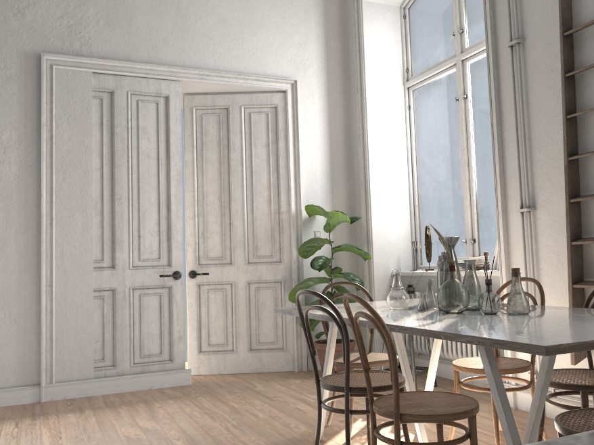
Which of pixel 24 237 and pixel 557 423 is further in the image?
pixel 24 237

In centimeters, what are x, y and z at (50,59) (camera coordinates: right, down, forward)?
(-213, -141, 523)

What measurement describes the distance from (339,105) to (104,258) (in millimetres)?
2832

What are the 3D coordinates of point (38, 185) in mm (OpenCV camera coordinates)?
(-2183, -312, 5128)

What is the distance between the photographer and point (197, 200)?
6.05 metres

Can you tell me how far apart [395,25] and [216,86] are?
1992mm

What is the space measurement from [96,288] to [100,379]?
30.5 inches

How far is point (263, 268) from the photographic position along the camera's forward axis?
5.99m

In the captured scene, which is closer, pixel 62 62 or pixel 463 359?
pixel 463 359

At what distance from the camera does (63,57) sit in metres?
5.25

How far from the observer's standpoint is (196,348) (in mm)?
5930

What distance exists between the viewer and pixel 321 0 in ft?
20.8

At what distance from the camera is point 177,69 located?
5.64 m

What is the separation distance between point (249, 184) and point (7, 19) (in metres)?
2.55

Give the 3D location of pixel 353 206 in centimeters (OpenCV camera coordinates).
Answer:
(59, -17, 629)

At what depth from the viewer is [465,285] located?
3009 mm

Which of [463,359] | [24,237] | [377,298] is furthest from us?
[377,298]

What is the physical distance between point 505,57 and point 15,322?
4344 mm

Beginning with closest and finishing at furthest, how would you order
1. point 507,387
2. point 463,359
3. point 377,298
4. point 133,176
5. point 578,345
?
point 578,345 → point 463,359 → point 507,387 → point 133,176 → point 377,298

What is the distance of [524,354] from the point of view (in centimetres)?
406

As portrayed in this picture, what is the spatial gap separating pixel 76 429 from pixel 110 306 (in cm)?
141

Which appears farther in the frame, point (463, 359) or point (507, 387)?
point (507, 387)

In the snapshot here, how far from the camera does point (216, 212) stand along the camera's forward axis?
6.05 m
